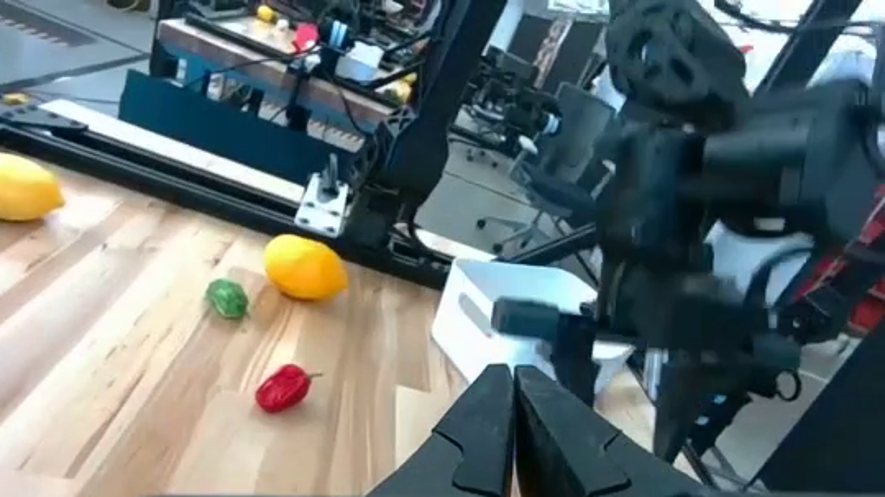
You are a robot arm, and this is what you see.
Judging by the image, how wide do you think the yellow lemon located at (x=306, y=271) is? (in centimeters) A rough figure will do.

7

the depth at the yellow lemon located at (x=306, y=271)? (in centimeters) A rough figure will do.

48

